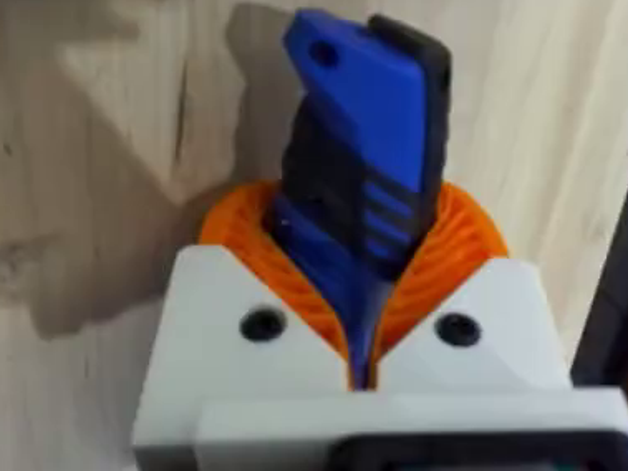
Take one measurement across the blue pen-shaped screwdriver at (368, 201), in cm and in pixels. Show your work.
Actual size ≈ 4.4 cm
Endpoints: (278, 195), (435, 206)
Apparent size = √((435 − 278)² + (206 − 195)²) = 157 px
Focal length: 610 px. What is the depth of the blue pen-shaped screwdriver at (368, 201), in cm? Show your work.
Distance from the camera = focal length × actual size ÷ apparent size = 610 × 4.4 ÷ 157 = 17.1 cm
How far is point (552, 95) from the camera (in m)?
0.300
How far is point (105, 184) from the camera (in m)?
0.166
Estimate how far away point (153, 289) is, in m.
0.188
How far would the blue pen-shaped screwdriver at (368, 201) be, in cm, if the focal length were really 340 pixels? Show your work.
Distance from the camera = focal length × actual size ÷ apparent size = 340 × 4.4 ÷ 157 = 9.5 cm
